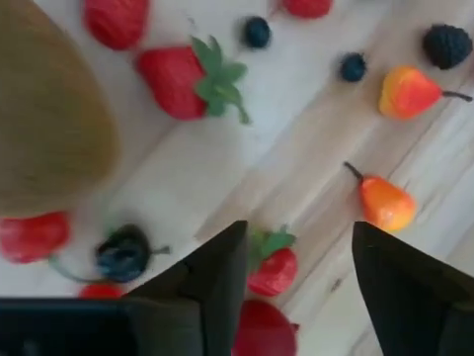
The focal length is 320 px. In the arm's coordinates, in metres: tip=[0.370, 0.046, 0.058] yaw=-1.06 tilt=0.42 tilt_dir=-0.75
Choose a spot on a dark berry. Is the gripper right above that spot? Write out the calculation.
Dark berry: pixel (446, 43)
Spot straight below the gripper: (239, 185)
Gap right in the picture ~ 0.119 m
Gap up in the picture ~ 0.077 m
Picture right, in the arm's axes = (cos(yaw), sin(yaw)) = (cos(-1.06), sin(-1.06)) = (0.489, -0.872)
Picture up, in the arm's axes = (-sin(yaw), cos(yaw)) = (0.872, 0.489)
Move = gap right * picture right + gap up * picture up = 0.119 * (0.489, -0.872) + 0.077 * (0.872, 0.489) = (0.125, -0.066) m
New position = tip + move = (0.370, 0.046) + (0.125, -0.066) = (0.495, -0.020) m
Length of the move = sqrt(0.125**2 + (-0.066)**2) = 0.141 m
Lined up (within 0.02 m)? 0.141 >= 0.02, so no
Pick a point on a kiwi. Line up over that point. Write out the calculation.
Kiwi: pixel (37, 139)
Spot straight below the gripper: (239, 185)
Gap right in the picture ~ -0.074 m
Gap up in the picture ~ 0.033 m
Picture right, in the arm's axes = (cos(yaw), sin(yaw)) = (cos(-1.06), sin(-1.06)) = (0.489, -0.872)
Picture up, in the arm's axes = (-sin(yaw), cos(yaw)) = (0.872, 0.489)
Move = gap right * picture right + gap up * picture up = -0.074 * (0.489, -0.872) + 0.033 * (0.872, 0.489) = (-0.007, 0.081) m
New position = tip + move = (0.370, 0.046) + (-0.007, 0.081) = (0.363, 0.127) m
Length of the move = sqrt((-0.007)**2 + 0.081**2) = 0.081 m
Already lined up (within 0.02 m)? 0.081 >= 0.02, so no
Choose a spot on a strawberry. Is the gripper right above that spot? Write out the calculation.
Strawberry: pixel (116, 18)
Spot straight below the gripper: (239, 185)
Gap right in the picture ~ -0.052 m
Gap up in the picture ~ 0.074 m
Picture right, in the arm's axes = (cos(yaw), sin(yaw)) = (cos(-1.06), sin(-1.06)) = (0.489, -0.872)
Picture up, in the arm's axes = (-sin(yaw), cos(yaw)) = (0.872, 0.489)
Move = gap right * picture right + gap up * picture up = -0.052 * (0.489, -0.872) + 0.074 * (0.872, 0.489) = (0.039, 0.082) m
New position = tip + move = (0.370, 0.046) + (0.039, 0.082) = (0.409, 0.128) m
Length of the move = sqrt(0.039**2 + 0.082**2) = 0.091 m
Lined up (within 0.02 m)? 0.091 >= 0.02, so no
